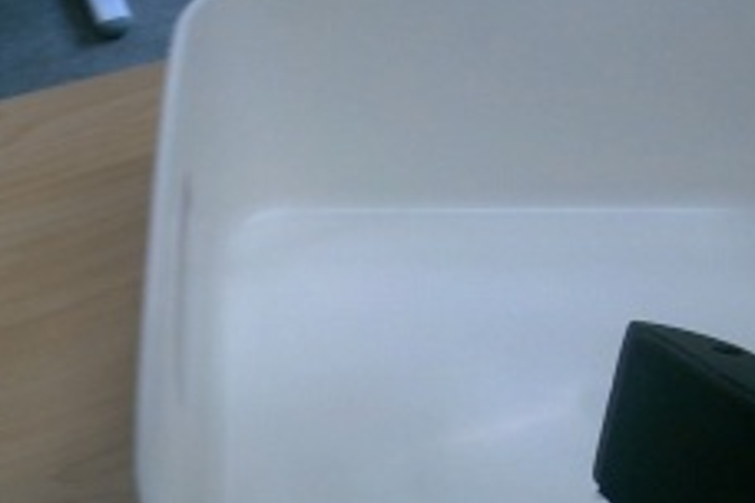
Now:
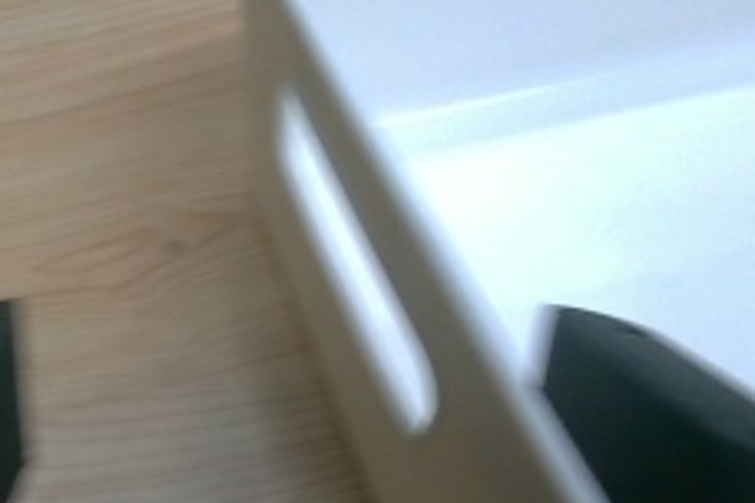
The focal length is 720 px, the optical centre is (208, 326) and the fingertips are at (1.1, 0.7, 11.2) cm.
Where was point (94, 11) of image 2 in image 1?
[77, 204]
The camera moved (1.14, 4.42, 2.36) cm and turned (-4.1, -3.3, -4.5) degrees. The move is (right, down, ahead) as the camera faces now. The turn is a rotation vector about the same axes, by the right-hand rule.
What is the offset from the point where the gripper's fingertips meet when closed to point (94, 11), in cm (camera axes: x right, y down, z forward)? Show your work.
Same point in image 1: (77, 204)
Lens distortion: small
With the camera's turn undone = (77, 204) rotated by (4.1, 3.3, 4.5) degrees = (130, 143)
Disparity in y = 143 - 11 = 132 px
Pixels from centre = 143 - 326 = -183 px
Depth = (focal length × move down - pixels from centre × move ahead) / disparity = (720 × 4.42 - (-183) × 2.36) / 132 = (3182.4 - (-431.88)) / 132 = 3614.28 / 132 = 27.4 cm
Right of the camera = (x - centre x) × depth / focal length = (94 - 208) × 27.4 / 720 = -4.3 cm
Down from the camera = (y - centre y) × depth / focal length = (11 - 326) × 27.4 / 720 = -12.0 cm
Offset = (right, down, depth) - fingertips = (-4.3, -12.0, 27.4) - (1.1, 0.7, 11.2) = (-5.4, -12.7, 16.2) cm
Is that point where the fingertips would close? no
